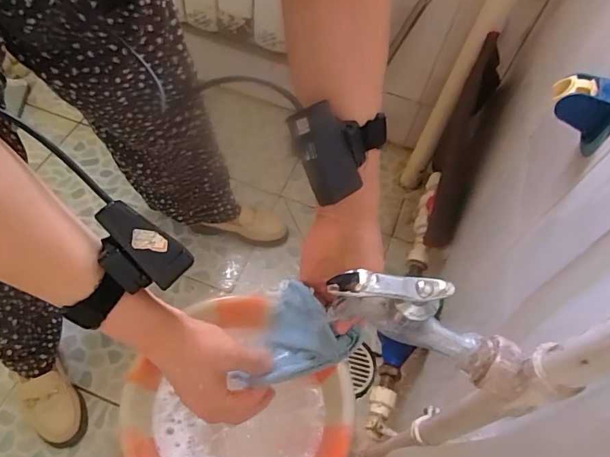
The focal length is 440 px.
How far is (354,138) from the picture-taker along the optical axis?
1.094 feet

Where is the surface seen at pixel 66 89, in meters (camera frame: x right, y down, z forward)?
(-0.333, -0.194, 0.610)

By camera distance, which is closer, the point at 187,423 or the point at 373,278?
the point at 373,278

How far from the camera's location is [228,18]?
1005 millimetres

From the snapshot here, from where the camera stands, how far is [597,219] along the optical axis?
15.49 inches

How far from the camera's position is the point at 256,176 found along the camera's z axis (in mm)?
1190

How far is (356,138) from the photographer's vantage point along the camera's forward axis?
0.334 metres

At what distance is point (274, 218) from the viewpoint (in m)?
1.054

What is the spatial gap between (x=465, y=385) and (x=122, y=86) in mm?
662

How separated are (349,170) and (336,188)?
0.018 metres

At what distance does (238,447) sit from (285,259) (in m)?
0.415

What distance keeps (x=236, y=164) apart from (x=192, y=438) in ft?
2.238

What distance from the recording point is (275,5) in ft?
3.147

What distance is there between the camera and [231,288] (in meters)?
1.000

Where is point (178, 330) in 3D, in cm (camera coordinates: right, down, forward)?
(-9.5, 7.6, 32.4)

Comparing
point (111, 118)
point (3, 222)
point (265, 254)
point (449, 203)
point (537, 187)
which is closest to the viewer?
point (3, 222)

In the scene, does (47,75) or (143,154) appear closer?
(47,75)

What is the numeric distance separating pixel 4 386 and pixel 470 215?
942 millimetres

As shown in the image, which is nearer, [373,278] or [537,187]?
[373,278]

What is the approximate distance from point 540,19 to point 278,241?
0.676 meters

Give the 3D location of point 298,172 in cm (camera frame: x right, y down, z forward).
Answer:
(-2.1, -15.8, 125.0)

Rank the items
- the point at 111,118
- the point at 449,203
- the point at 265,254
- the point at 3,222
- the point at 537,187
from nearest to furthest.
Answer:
the point at 3,222 < the point at 537,187 < the point at 111,118 < the point at 449,203 < the point at 265,254

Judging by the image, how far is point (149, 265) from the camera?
0.299 meters
